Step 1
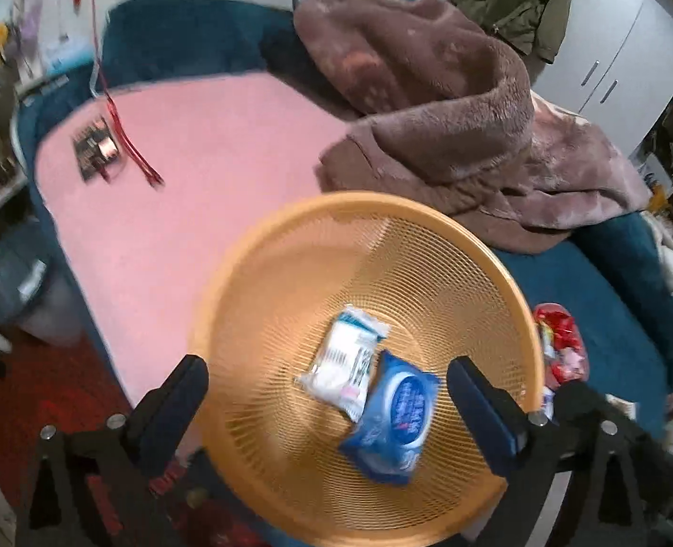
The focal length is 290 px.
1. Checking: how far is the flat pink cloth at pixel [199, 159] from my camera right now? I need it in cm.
34.4 centimetres
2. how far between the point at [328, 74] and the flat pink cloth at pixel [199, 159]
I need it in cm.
30.2 centimetres
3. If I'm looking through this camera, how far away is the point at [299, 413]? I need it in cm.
23.2 centimetres
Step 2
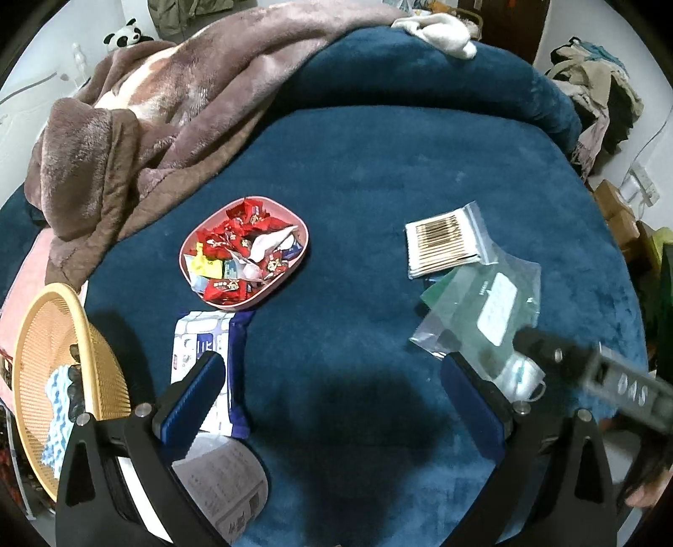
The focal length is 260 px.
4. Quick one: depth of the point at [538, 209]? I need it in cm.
31.9 centimetres
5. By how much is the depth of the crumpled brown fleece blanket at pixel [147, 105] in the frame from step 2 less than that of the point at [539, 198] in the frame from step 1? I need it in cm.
13.7 centimetres
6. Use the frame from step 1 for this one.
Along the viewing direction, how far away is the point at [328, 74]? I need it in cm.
45.9 centimetres
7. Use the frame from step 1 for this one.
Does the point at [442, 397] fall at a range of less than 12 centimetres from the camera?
No
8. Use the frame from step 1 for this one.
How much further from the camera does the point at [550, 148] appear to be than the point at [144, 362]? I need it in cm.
19.8 centimetres
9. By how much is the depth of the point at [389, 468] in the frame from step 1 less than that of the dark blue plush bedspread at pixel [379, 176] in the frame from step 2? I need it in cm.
15.9 centimetres
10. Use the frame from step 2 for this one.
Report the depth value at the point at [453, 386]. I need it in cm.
9.5 centimetres
